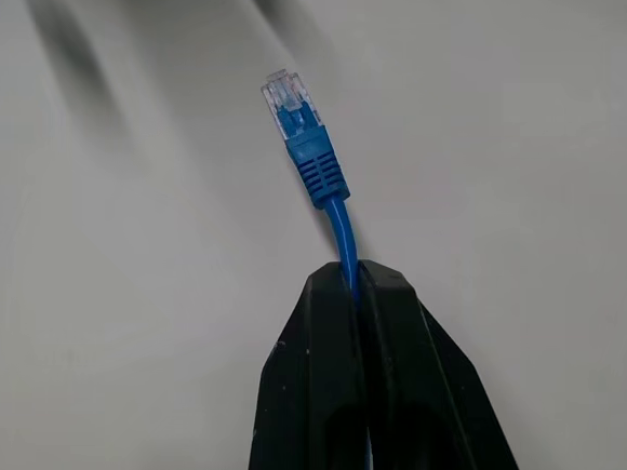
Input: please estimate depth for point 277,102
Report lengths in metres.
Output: Close to 0.113 metres.
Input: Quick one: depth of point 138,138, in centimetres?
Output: Depth: 16.1 centimetres.
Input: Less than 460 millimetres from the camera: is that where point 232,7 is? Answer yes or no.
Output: yes
